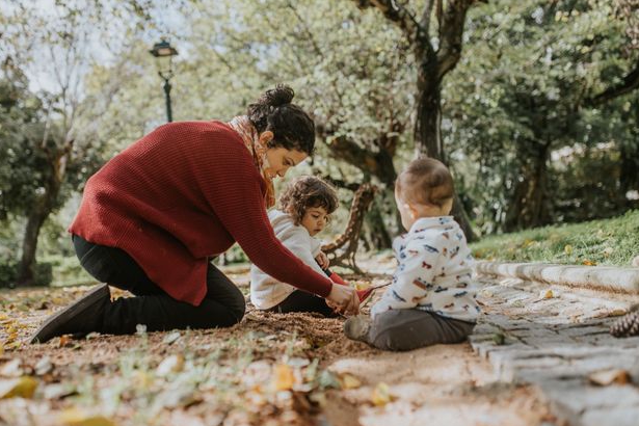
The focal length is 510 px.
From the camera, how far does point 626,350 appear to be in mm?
2109

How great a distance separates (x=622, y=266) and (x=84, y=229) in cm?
386

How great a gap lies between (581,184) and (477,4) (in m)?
12.3

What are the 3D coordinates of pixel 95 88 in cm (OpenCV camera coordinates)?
(-748, -413, 1683)

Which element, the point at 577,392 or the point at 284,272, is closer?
the point at 577,392

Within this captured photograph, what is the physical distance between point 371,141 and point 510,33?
517cm

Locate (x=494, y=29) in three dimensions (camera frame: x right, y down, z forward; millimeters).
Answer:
(4497, -4727, 13207)

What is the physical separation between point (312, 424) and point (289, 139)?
1829 millimetres

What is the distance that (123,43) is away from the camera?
14759mm

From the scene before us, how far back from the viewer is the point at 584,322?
289 centimetres

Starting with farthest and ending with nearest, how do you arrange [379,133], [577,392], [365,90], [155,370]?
1. [379,133]
2. [365,90]
3. [155,370]
4. [577,392]

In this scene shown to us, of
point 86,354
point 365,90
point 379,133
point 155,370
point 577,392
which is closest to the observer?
point 577,392

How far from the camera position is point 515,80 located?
45.2ft

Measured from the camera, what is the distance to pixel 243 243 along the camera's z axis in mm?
2834

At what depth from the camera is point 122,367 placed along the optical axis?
1959 mm

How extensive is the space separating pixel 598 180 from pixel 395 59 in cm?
1096

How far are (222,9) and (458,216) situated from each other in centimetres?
931

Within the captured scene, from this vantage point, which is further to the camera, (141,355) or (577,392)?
(141,355)

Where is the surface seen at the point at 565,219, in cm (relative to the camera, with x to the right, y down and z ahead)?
(901, 25, 1876)

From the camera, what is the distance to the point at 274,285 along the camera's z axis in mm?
3904

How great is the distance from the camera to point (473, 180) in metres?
17.6

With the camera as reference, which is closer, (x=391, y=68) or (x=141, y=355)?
(x=141, y=355)

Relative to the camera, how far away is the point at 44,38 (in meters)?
7.66
